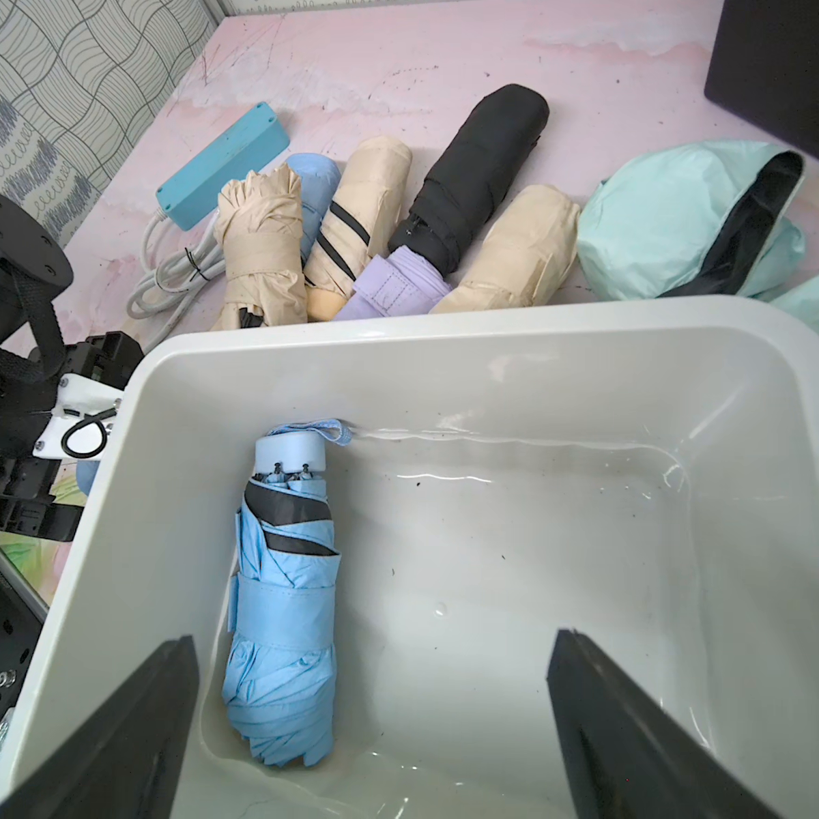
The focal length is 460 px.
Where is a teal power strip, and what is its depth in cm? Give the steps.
Location: (253, 140)
Edges: (167, 215), (278, 120)
Apparent size = sqrt((278 - 167)^2 + (215 - 120)^2) = 146 px
True size: about 15.6 cm
Distance = focal length * true size / apparent size = 460 * 15.6 / 146 = 49.2 cm
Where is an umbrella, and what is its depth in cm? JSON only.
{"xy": [280, 675], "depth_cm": 24.9}
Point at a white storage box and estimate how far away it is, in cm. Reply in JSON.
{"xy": [603, 470], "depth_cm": 28.2}
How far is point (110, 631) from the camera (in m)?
0.221
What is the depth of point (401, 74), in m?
0.501
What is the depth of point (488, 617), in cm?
27.3
